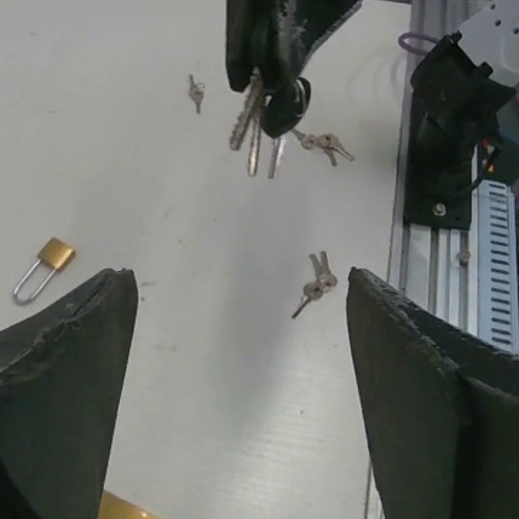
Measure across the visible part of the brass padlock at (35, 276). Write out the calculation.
Physical span ≈ 7.3 cm
Opposite edges: (14, 299), (66, 244)
Apparent span = √((66 - 14)² + (299 - 244)²) = 76 px
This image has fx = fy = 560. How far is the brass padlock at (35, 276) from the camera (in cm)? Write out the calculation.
Depth = focal length · physical span / apparent span = 560 · 7.3 / 76 = 53.8 cm
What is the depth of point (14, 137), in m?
0.66
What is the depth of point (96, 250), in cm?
57.8
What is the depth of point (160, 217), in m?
0.60
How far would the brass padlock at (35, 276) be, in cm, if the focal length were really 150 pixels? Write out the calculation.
Depth = focal length · physical span / apparent span = 150 · 7.3 / 76 = 14.4 cm
